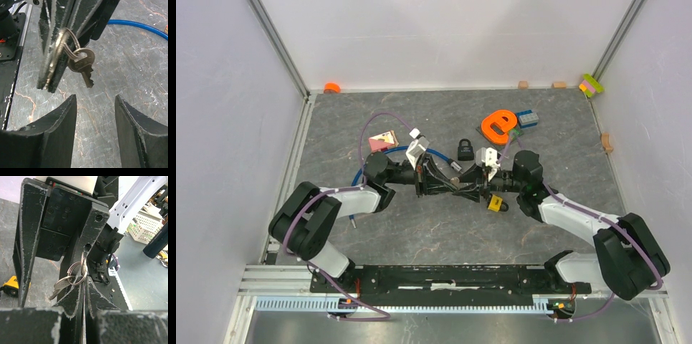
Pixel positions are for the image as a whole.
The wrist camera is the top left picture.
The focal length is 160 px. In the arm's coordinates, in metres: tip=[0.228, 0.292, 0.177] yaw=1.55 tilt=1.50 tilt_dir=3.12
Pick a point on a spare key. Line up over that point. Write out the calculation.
Spare key: at (84, 61)
Going straight down, the gripper lands at: (96, 143)
Gap right in the picture: about -0.007 m
Gap up in the picture: about -0.007 m, after correcting for the viewing angle (in raw pixels, the point is above the landing spot)
Picture right, in the arm's axes = (cos(yaw), sin(yaw)) = (cos(1.55), sin(1.55)) = (0.021, 1.000)
Picture up, in the arm's axes = (-sin(yaw), cos(yaw)) = (-1.000, 0.021)
Move = gap right * picture right + gap up * picture up = -0.007 * (0.021, 1.000) + (-0.007) * (-1.000, 0.021) = (0.007, -0.007) m
Goal = tip + move = (0.228, 0.292) + (0.007, -0.007) = (0.235, 0.285) m
Distance to move = sqrt(0.007^2 + (-0.007)^2) = 0.010 m
Already lined up (within 0.02 m)? 0.010 < 0.02, so yes
